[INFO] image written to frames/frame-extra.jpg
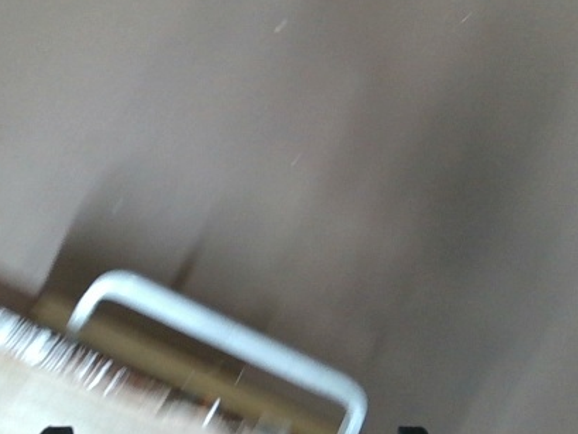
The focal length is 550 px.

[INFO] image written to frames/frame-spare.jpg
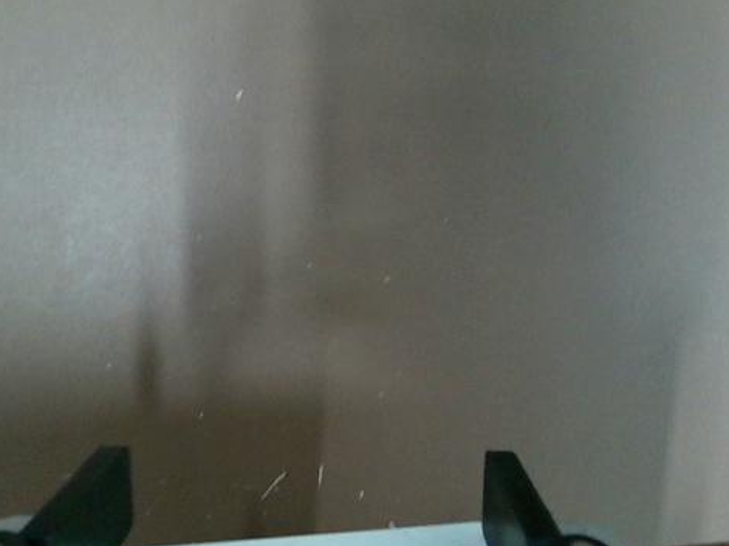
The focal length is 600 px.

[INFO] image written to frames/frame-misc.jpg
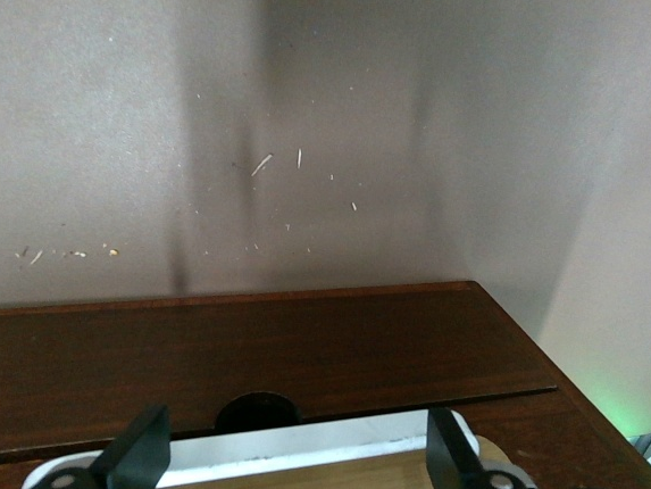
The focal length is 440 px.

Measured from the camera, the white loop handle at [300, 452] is 15.3 cm away.
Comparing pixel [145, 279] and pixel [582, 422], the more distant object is pixel [145, 279].
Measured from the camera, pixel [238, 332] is 25.6 cm away.
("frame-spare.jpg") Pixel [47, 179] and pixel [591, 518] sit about 31.6 cm from each other.
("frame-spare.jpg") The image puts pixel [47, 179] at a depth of 24.2 cm.
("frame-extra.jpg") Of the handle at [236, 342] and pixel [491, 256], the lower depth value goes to the handle at [236, 342].
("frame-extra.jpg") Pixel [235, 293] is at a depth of 44.0 cm.
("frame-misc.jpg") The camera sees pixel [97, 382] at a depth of 21.3 cm.
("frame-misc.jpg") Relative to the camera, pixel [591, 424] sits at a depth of 20.9 cm.
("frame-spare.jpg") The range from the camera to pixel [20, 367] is 25.5 cm.
